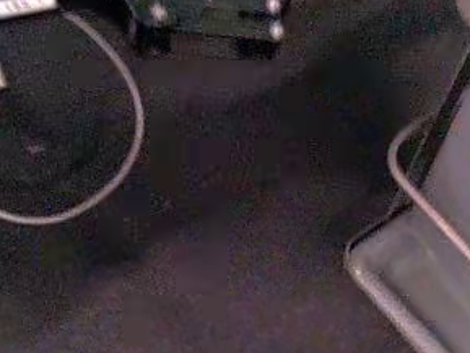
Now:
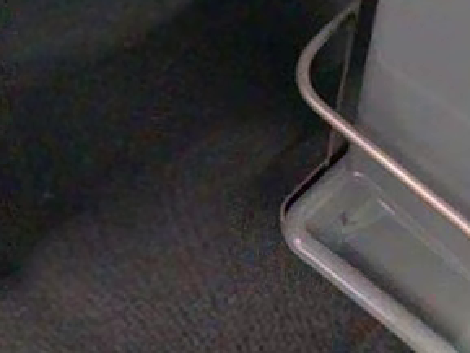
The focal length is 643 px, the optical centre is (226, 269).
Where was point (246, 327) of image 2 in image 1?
[306, 329]
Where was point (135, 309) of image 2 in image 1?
[224, 302]
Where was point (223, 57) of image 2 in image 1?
[317, 124]
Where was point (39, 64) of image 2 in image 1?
[174, 105]
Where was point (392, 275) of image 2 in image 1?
[424, 308]
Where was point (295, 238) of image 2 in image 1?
[355, 269]
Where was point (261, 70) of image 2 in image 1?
[344, 138]
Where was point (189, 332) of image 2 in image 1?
[263, 326]
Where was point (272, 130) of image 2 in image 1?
[347, 186]
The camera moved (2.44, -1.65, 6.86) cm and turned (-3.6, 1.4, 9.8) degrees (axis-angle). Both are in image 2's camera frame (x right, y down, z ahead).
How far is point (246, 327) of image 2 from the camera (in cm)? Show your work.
Match in image 1: (306, 329)
Lens distortion: small
With the camera's turn undone = (306, 329) rotated by (3.6, -1.4, -9.8) degrees = (295, 275)
Disparity in y = 275 - 327 = -52 px
Pixels from centre = 275 - 269 = 6 px
Depth = (focal length · move down - pixels from centre · move ahead) / disparity = (643 · (-1.65) - 6 · 6.86) / (-52) = (-1060.95 - 41.16) / (-52) = -1102.11 / (-52) = 21.2 cm
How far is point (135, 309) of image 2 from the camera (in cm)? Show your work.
Match in image 1: (224, 302)
Lens distortion: small
With the camera's turn undone = (224, 302) rotated by (3.6, -1.4, -9.8) degrees = (211, 263)
Disparity in x = 211 - 135 = 76 px
Pixels from centre = 211 - 226 = -15 px
Depth = (focal length · move right - pixels from centre · move ahead) / disparity = (643 · 2.44 - (-15) · 6.86) / 76 = (1568.92 - (-102.9)) / 76 = 1671.82 / 76 = 22.0 cm
